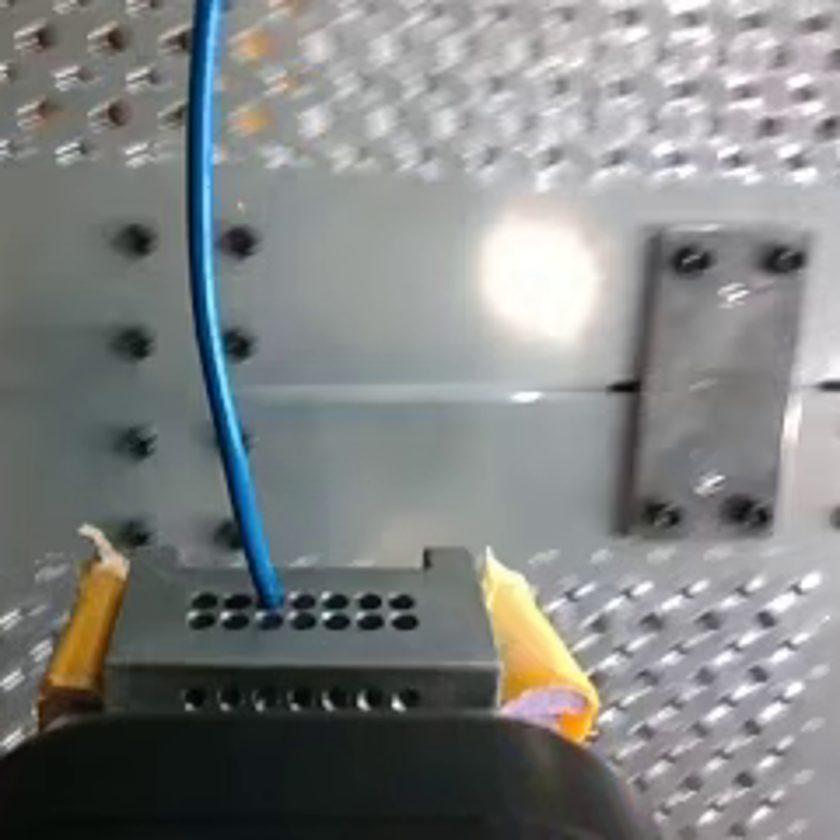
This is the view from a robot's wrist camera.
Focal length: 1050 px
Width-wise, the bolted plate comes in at 5.1 cm.
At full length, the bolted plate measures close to 9.8 cm.
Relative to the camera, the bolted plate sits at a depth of 33.7 cm.
